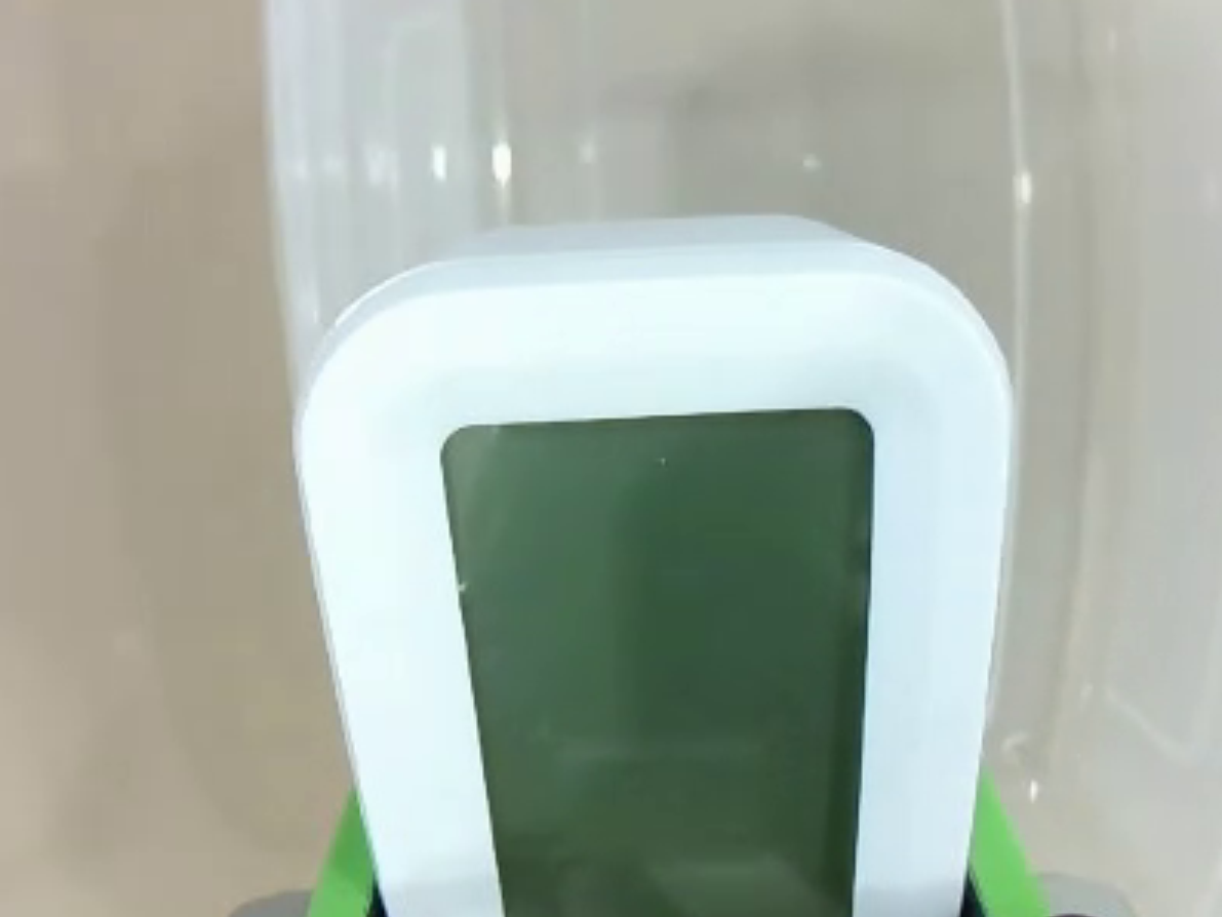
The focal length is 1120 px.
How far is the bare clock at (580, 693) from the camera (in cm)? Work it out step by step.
Actual size ≈ 6.1 cm
Endpoints: (343, 697), (987, 687)
Apparent size = √((987 - 343)² + (697 - 687)²) = 644 px
Depth = focal length · actual size / apparent size = 1120 · 6.1 / 644 = 10.6 cm
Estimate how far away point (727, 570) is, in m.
0.098
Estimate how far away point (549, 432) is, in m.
0.094
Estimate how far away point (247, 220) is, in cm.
29.5
